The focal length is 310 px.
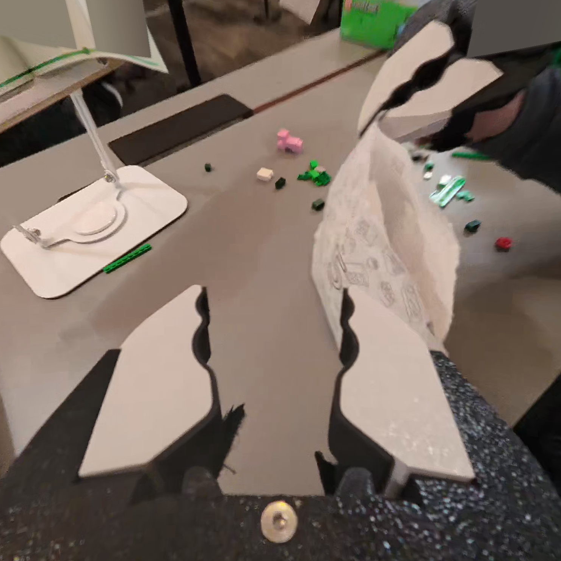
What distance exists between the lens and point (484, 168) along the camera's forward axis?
0.46 meters

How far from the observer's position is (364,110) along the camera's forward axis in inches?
8.80

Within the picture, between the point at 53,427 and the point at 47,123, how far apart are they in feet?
7.23

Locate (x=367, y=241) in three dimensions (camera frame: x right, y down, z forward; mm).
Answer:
(50, -22, 181)

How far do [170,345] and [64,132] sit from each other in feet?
7.46

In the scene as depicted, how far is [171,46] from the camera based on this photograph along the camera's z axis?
2.79 m

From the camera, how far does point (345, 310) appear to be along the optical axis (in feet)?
0.40

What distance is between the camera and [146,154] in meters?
0.54

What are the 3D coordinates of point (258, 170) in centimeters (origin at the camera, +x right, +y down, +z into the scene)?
(-3.5, -16.8, 49.3)

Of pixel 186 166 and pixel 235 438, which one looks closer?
pixel 235 438

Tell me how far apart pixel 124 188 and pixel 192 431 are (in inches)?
19.62

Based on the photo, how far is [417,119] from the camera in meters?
0.21

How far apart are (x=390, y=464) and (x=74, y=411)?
0.07 m

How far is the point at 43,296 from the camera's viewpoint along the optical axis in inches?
14.23

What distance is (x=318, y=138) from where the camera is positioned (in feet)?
1.75

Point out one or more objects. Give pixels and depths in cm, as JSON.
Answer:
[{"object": "long green plate", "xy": [127, 258], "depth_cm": 39.2}, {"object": "white brick", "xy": [264, 174], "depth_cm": 47.1}, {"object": "green box", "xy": [372, 13], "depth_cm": 69.1}, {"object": "pink pig", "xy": [289, 141], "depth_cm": 50.6}, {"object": "torn white paper bag", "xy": [384, 245], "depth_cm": 17.4}, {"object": "grey table", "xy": [250, 245], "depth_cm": 39.9}]

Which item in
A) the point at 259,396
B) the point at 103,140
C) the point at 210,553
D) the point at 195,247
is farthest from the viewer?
the point at 103,140

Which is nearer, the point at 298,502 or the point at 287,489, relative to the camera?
the point at 298,502
